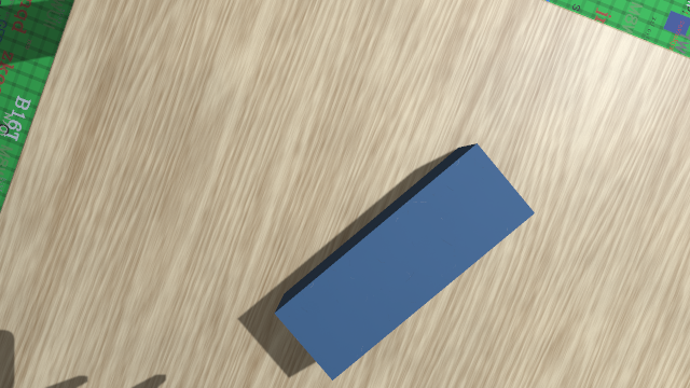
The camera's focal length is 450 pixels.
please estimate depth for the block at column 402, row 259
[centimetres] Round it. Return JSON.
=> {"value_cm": 28}
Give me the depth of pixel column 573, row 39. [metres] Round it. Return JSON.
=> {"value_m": 0.32}
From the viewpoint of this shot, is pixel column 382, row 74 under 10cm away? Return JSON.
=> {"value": false}
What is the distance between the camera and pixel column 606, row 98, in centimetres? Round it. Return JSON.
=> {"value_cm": 32}
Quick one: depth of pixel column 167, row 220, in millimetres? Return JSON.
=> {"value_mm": 328}
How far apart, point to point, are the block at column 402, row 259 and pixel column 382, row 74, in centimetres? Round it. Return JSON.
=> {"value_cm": 13}
